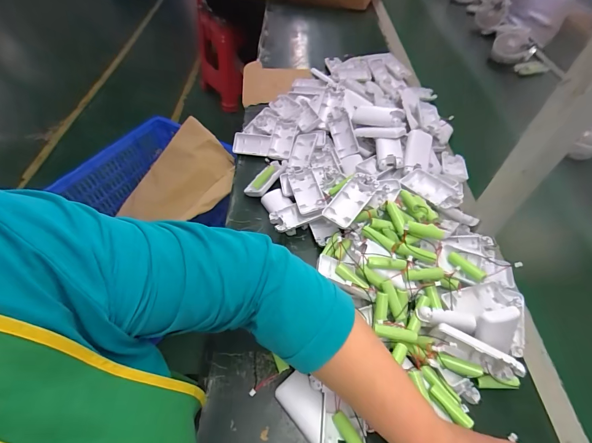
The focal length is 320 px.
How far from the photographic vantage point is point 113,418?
8.48 inches

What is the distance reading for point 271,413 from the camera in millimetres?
368

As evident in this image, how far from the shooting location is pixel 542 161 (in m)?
0.394

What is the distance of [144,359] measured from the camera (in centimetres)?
26.5

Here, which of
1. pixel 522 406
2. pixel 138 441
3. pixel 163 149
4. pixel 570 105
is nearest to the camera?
pixel 138 441

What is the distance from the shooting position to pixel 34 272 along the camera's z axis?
186mm

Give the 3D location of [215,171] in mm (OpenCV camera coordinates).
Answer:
(-298, -187, 1177)

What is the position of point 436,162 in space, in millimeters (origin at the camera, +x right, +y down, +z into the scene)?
(255, -107, 578)

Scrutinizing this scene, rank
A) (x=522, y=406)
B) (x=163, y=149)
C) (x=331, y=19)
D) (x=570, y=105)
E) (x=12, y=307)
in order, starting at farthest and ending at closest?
(x=163, y=149)
(x=331, y=19)
(x=522, y=406)
(x=570, y=105)
(x=12, y=307)

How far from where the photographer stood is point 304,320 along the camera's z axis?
0.949 ft

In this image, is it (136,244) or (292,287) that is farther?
(292,287)

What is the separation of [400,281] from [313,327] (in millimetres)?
175

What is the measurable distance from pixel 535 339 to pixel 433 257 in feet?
0.603

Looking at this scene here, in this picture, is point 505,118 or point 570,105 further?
point 505,118

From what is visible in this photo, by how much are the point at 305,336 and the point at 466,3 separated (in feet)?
4.245

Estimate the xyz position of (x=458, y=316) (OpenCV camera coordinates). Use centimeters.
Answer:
(18.9, 11.0, 36.9)

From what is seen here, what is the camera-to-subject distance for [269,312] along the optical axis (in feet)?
0.959

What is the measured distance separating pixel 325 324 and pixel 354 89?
0.567m

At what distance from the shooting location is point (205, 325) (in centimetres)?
27.7

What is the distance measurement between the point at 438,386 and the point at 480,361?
0.064m

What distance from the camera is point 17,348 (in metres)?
0.174

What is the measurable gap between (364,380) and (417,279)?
0.163 m

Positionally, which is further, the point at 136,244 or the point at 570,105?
the point at 570,105
